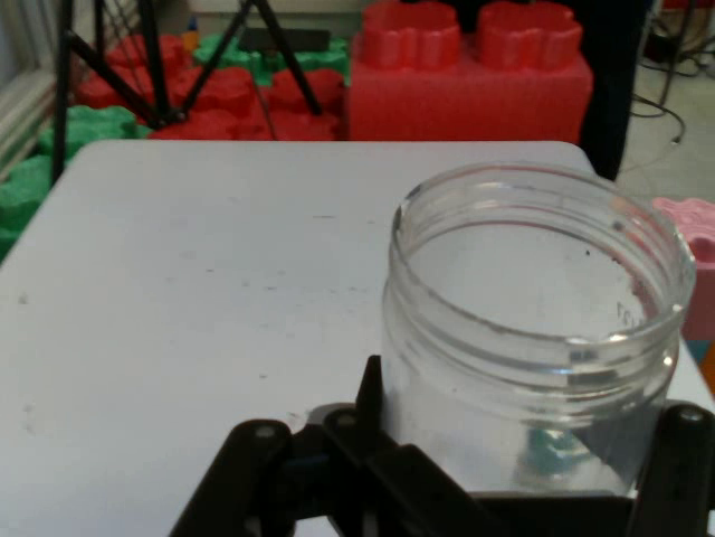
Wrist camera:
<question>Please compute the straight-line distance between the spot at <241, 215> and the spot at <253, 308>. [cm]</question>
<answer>14 centimetres</answer>
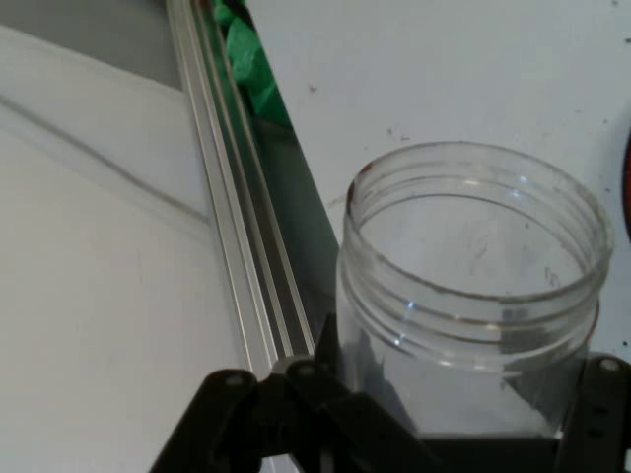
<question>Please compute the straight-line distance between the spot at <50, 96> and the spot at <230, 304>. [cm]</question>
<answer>34 centimetres</answer>
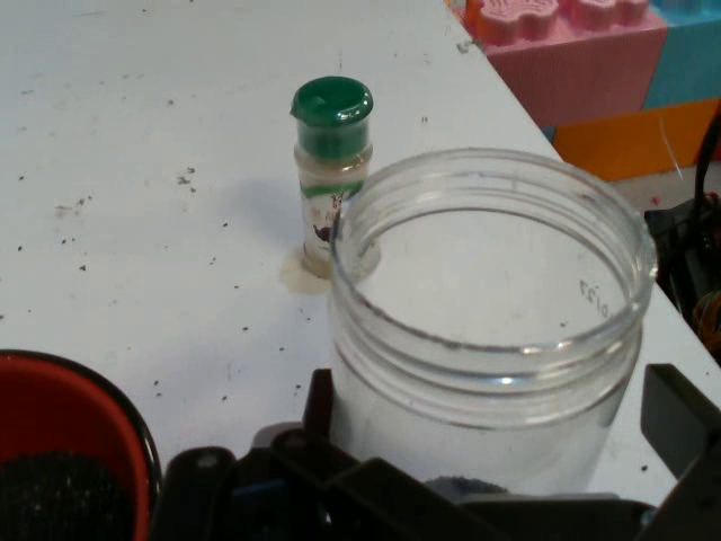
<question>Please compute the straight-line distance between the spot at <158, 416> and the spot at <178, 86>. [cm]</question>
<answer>28 centimetres</answer>
